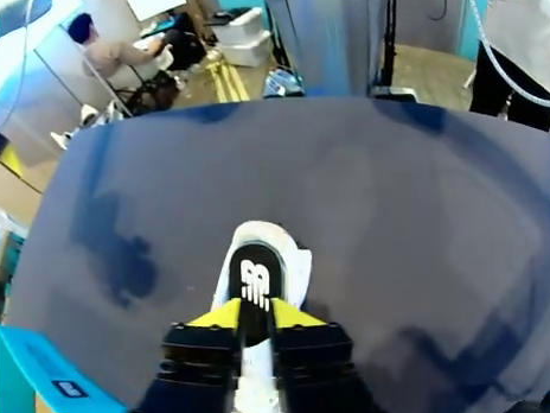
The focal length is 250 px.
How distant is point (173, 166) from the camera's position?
46.9 centimetres

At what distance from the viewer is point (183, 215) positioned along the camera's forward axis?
410 millimetres

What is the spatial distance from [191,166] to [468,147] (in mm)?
532

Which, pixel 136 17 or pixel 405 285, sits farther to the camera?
pixel 136 17

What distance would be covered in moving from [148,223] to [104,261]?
0.419ft

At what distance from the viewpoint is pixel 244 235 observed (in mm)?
251

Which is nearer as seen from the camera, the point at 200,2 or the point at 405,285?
the point at 405,285

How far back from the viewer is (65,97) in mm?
1313

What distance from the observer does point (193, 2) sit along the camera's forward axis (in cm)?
193.8

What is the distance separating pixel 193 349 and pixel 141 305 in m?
0.355

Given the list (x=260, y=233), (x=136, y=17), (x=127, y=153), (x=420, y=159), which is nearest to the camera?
(x=260, y=233)

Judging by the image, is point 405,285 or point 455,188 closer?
point 405,285

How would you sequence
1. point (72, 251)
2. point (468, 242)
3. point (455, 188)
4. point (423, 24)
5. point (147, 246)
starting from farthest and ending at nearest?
point (423, 24), point (72, 251), point (147, 246), point (455, 188), point (468, 242)

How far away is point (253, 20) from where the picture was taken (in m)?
1.562

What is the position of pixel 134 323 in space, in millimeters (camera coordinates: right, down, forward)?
(-228, 194, 334)

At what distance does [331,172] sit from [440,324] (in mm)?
281

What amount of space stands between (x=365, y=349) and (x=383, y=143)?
322 mm

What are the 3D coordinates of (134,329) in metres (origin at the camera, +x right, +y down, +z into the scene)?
(-0.226, 0.203, 0.329)

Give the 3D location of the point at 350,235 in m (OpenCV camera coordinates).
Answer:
(0.105, 0.040, 0.337)

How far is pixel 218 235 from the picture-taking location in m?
0.378

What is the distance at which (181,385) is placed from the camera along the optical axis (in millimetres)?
57

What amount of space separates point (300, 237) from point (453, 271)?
0.232 metres

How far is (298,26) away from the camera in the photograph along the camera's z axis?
0.610 m
